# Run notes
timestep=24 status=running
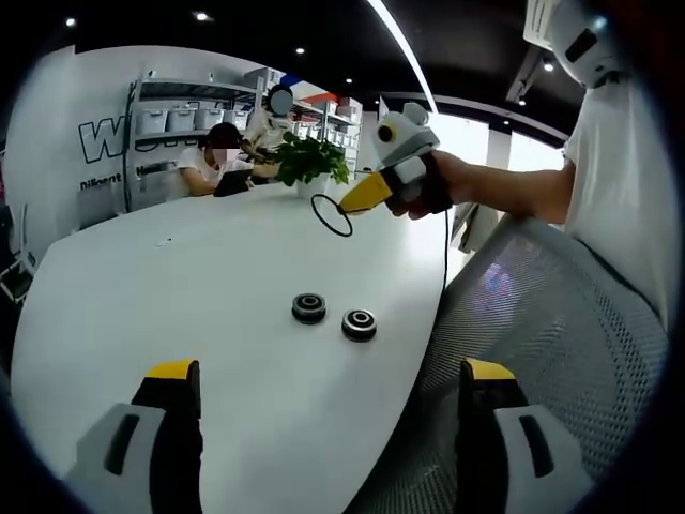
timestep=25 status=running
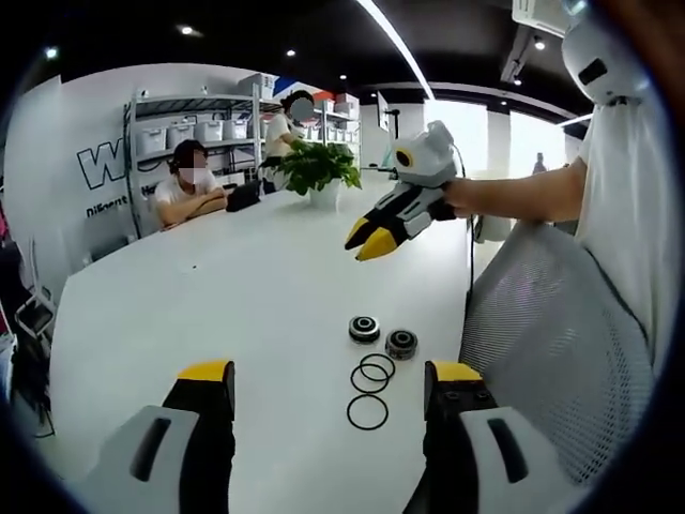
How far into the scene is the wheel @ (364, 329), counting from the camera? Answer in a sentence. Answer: Looking through the camera, the wheel @ (364, 329) is about 29.4 cm away.
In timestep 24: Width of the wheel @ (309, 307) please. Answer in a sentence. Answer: A gripper closing on the wheel @ (309, 307) needs an opening of about 4.2 cm.
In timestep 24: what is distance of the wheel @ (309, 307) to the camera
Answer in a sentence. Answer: The wheel @ (309, 307) lies at roughly 27.3 cm from the camera.
